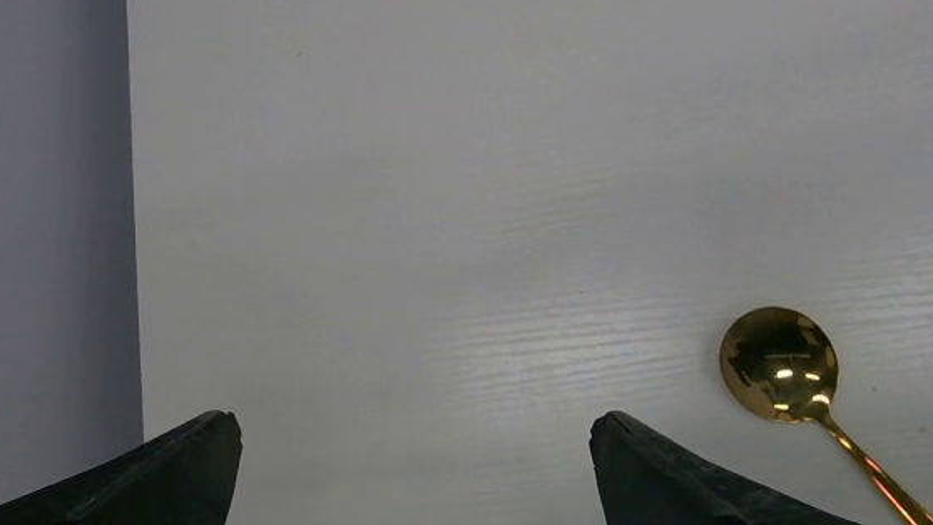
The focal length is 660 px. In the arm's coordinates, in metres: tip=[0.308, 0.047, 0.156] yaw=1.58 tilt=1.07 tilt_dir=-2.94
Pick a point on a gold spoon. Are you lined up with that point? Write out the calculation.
Gold spoon: pixel (776, 358)
Where the gripper would land, going straight down: (534, 429)
Error right in the picture ≈ 0.092 m
Error up in the picture ≈ 0.023 m
Picture right, in the arm's axes = (cos(yaw), sin(yaw)) = (cos(1.58), sin(1.58)) = (-0.009, 1.000)
Picture up, in the arm's axes = (-sin(yaw), cos(yaw)) = (-1.000, -0.009)
Move = error right * picture right + error up * picture up = 0.092 * (-0.009, 1.000) + 0.023 * (-1.000, -0.009) = (-0.024, 0.092) m
New position = tip + move = (0.308, 0.047) + (-0.024, 0.092) = (0.284, 0.139) m
Length of the move = sqrt((-0.024)^2 + 0.092^2) = 0.095 m
Lined up (within 0.02 m)? 0.095 >= 0.02, so no
